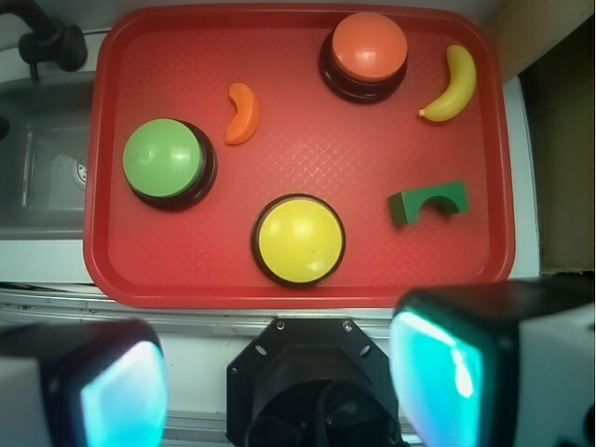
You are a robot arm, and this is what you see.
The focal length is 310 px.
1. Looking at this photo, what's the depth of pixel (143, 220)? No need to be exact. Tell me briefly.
Looking through the camera, pixel (143, 220) is about 12 inches away.
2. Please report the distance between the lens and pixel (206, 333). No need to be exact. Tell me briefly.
From where the picture was taken, pixel (206, 333) is about 11 inches away.
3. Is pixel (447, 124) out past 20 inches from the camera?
no
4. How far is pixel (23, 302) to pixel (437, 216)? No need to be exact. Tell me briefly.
distance from pixel (23, 302) to pixel (437, 216) is roughly 17 inches
